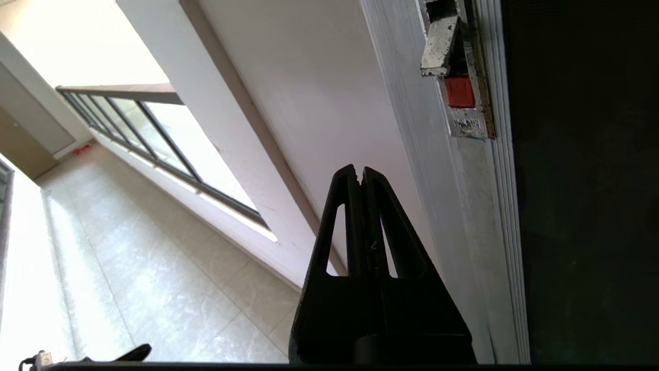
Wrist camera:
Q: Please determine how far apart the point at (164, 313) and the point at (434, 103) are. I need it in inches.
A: 102.0in
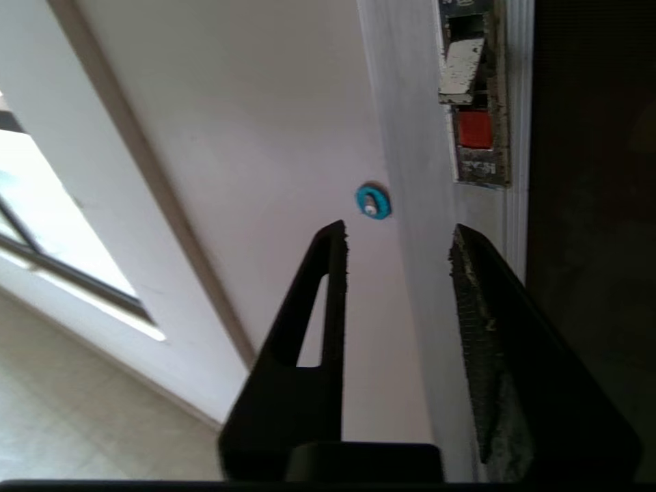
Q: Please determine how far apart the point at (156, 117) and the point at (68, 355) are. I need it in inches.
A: 79.7in
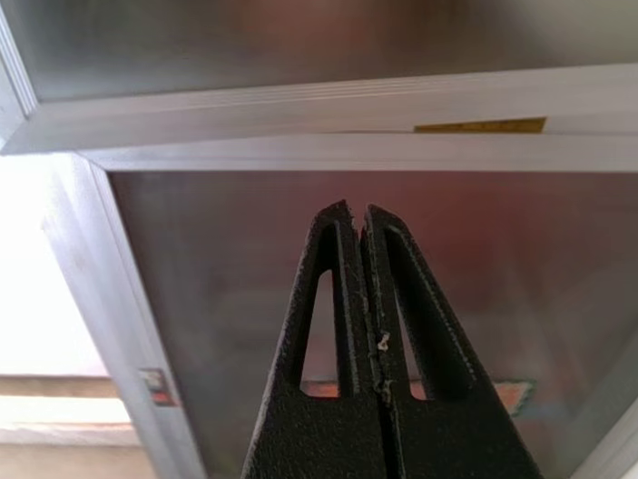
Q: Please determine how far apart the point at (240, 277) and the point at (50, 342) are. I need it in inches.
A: 25.6in
